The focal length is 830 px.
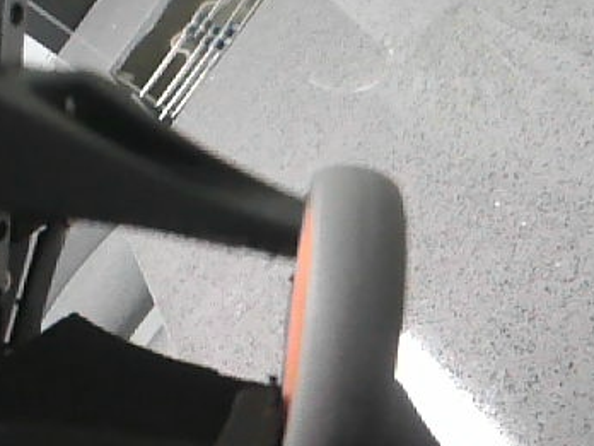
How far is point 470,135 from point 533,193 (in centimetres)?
10.0

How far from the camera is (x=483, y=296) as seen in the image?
496 mm

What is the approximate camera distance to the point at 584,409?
1.311 feet

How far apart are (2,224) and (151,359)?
5.7 cm

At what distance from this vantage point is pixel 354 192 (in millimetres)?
94

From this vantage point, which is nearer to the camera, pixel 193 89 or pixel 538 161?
pixel 538 161

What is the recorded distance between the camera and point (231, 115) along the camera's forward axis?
1015 mm

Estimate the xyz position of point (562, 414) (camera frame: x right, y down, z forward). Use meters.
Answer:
(0.130, 0.094, 0.407)

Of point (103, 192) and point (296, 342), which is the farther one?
point (103, 192)

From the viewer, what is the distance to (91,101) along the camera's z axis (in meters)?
0.203

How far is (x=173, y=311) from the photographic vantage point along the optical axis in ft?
2.734

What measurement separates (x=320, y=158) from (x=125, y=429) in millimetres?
570

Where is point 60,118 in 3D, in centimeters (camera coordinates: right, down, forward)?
(-5.0, -2.2, 18.0)

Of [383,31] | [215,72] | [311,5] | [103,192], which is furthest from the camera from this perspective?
[215,72]

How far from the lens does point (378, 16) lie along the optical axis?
846 mm

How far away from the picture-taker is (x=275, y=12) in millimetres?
1109

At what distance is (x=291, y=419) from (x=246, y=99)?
931mm

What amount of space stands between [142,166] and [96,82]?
3.4cm

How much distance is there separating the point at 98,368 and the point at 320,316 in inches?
5.81

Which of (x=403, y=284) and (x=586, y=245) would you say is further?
(x=586, y=245)

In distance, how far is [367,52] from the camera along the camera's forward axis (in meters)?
0.816

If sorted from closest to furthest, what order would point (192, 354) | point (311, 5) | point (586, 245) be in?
point (586, 245), point (192, 354), point (311, 5)

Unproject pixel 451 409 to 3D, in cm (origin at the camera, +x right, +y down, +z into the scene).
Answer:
(8.7, 10.4, 46.6)
